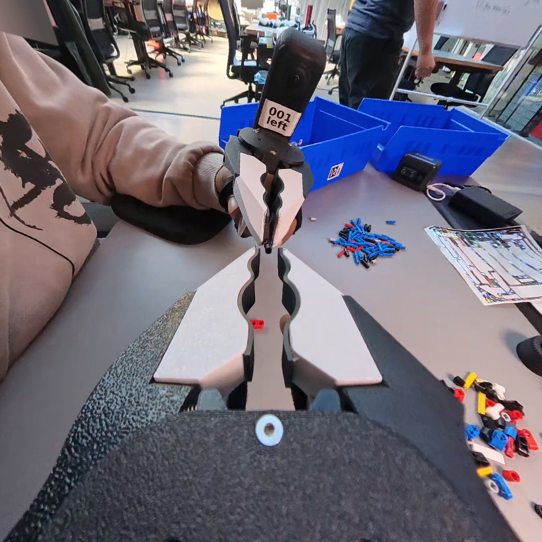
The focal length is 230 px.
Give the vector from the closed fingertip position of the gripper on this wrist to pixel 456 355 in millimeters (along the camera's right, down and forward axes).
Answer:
(209, 110, 104)

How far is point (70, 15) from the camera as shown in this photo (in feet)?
4.02

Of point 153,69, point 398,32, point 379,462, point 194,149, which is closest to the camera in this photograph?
point 379,462

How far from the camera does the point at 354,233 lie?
1.242ft

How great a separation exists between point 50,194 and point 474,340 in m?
0.51

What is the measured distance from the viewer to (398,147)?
1.664 feet

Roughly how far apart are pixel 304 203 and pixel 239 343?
397 mm

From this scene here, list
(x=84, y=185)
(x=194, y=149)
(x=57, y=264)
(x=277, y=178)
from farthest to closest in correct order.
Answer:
(x=84, y=185)
(x=194, y=149)
(x=57, y=264)
(x=277, y=178)

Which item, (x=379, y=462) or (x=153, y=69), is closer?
(x=379, y=462)

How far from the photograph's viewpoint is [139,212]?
340 mm

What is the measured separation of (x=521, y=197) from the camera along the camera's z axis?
209.8 cm

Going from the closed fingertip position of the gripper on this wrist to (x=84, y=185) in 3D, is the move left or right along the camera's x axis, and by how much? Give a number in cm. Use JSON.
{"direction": "left", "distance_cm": 27.6}

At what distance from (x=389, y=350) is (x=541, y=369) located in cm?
32.0

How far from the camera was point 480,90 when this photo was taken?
274.3cm

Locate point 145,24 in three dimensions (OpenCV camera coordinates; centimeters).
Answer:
(-170.2, -334.5, 308.5)

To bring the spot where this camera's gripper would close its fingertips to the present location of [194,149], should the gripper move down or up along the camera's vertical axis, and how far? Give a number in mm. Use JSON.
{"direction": "up", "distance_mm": 152}

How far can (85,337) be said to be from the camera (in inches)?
9.09

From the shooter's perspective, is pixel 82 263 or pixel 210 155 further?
pixel 210 155

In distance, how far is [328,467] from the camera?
0.04 meters

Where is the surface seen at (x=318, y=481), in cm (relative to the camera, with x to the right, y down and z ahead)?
(0.9, 3.9, 4.3)

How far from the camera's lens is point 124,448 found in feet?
0.15

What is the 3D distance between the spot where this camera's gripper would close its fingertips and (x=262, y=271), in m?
0.16

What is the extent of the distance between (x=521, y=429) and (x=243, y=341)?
298 millimetres

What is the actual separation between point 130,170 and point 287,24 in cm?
343.6

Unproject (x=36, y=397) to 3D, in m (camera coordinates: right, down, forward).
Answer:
(-0.200, 0.108, 0.194)

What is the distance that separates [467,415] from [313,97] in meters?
4.59

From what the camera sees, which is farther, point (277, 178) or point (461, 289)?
point (461, 289)
